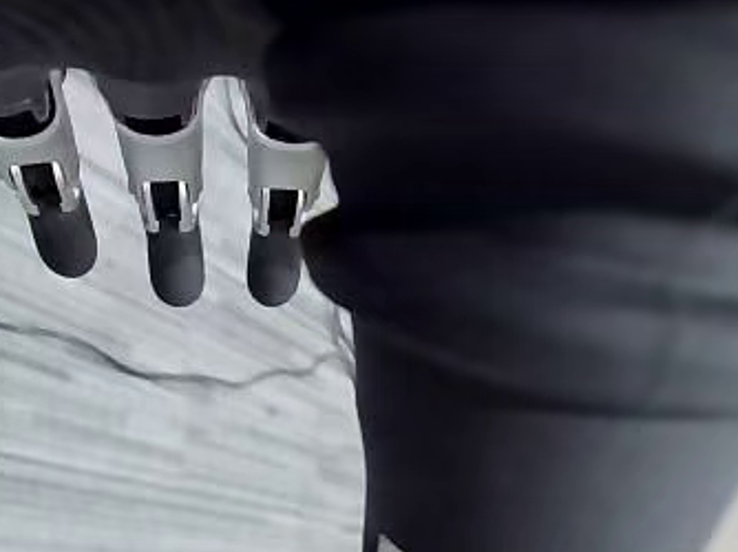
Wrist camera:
The straight-line distance between the surface at column 124, row 288 and the surface at column 319, row 226 is 78.4 centimeters.
The straight-line distance between the surface at column 440, row 243 and the surface at column 440, row 188 is 0.5 centimeters.
The straight-line distance between the surface at column 60, row 102 and the surface at column 487, row 414 is 10.1 centimeters.
The camera's distance to the surface at column 124, row 288 is greater than its distance to the surface at column 319, row 226 by 72.5 centimeters.
Relative to the camera, the surface at column 60, row 102 sits at a depth of 12.4 centimeters.
